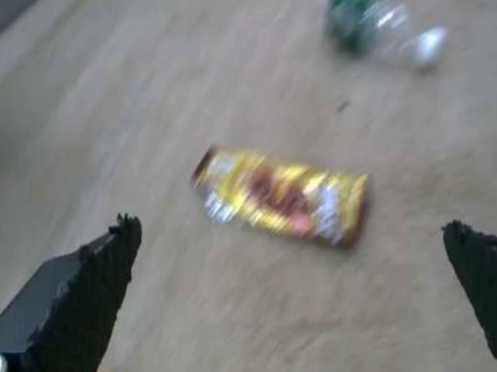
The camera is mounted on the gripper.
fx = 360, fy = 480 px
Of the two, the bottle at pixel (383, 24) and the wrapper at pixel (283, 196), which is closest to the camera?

the wrapper

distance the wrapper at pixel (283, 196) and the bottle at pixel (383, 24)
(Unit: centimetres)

23.0 cm

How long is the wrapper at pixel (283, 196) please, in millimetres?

215 mm

